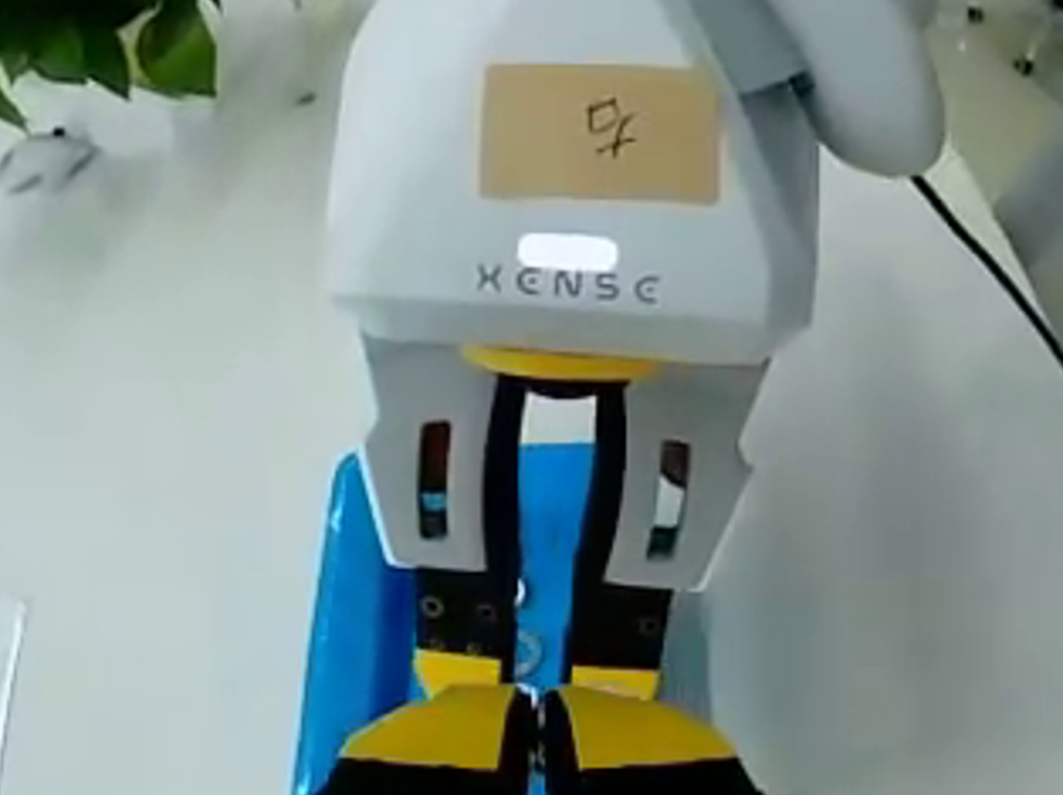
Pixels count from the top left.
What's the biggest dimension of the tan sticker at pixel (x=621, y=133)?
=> It comes to about 1.0 inches.
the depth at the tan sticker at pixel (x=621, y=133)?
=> The tan sticker at pixel (x=621, y=133) sits about 2.9 inches away.
